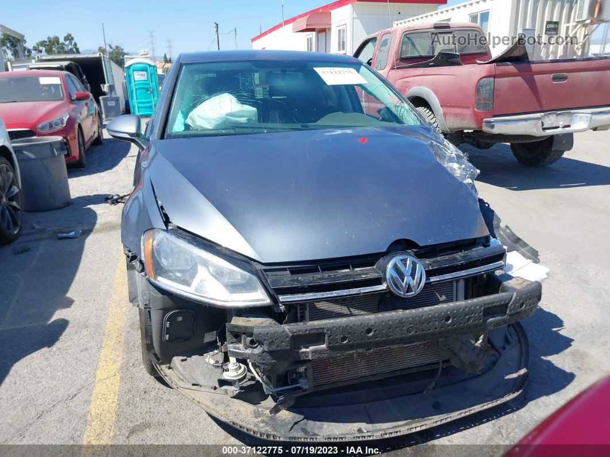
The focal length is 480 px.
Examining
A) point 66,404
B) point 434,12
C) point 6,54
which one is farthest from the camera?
point 6,54

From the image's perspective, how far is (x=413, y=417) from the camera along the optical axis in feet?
7.26

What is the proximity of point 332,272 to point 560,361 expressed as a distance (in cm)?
185

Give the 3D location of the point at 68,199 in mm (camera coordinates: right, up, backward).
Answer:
(-3137, 382, -6418)

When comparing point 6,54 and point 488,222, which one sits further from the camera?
point 6,54

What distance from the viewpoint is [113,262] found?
459 cm

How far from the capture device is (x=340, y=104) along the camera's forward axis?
3504mm

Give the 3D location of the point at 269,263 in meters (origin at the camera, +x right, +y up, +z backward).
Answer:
(-0.15, -0.15, -2.02)

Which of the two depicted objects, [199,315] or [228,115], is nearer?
[199,315]

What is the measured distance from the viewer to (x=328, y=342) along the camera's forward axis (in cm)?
191

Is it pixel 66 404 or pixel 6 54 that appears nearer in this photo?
pixel 66 404

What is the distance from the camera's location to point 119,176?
319 inches

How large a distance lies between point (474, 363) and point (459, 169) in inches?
42.7

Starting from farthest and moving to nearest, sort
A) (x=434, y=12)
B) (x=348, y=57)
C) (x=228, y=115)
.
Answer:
(x=434, y=12)
(x=348, y=57)
(x=228, y=115)

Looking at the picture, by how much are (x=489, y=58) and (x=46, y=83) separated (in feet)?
26.1

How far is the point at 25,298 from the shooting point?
153 inches

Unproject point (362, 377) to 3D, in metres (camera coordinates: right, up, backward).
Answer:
(0.27, -0.70, -2.26)

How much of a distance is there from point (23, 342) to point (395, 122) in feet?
9.70

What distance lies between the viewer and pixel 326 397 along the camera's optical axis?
89.1 inches

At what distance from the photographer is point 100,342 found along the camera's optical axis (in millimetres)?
3258

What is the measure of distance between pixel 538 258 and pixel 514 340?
1.86 m

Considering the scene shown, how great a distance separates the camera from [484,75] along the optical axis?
5.84 meters

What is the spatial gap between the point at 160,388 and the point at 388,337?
153 cm
